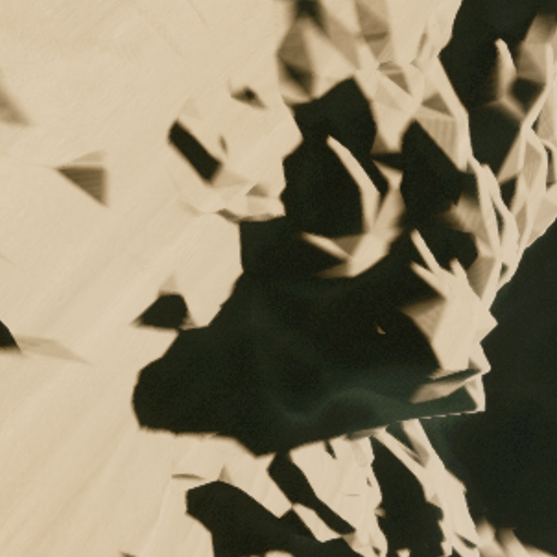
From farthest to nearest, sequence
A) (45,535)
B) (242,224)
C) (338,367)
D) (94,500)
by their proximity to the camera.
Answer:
(338,367) → (242,224) → (94,500) → (45,535)

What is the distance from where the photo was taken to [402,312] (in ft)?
35.5

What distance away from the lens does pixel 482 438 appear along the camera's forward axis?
25.5 meters

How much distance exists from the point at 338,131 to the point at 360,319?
3.58m

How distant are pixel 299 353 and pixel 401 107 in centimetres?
531

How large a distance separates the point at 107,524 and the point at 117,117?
623 centimetres

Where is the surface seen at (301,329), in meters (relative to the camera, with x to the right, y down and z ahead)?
(0.47, 0.95, 11.73)

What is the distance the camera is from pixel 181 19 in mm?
7069

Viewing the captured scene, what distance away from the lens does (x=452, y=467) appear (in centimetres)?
2299

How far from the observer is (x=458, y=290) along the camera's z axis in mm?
11502

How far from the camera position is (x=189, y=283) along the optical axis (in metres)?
9.77

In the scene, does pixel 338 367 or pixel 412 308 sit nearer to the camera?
pixel 412 308

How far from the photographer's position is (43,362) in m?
8.48

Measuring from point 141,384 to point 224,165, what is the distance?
414 cm

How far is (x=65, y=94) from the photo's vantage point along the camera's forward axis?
6.31m

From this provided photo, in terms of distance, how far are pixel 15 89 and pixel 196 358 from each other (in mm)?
6908

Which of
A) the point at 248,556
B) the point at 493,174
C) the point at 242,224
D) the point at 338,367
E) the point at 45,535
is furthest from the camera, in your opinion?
the point at 248,556

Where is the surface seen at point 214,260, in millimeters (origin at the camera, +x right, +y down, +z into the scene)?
(-1054, -333, 10007)

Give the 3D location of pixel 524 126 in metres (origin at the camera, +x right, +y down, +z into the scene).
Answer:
(6.15, -3.82, 14.14)

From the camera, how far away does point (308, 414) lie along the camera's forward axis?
13.8 meters

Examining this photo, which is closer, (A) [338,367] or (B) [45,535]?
(B) [45,535]

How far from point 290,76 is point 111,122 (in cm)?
399

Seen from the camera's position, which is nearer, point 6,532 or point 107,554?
point 6,532
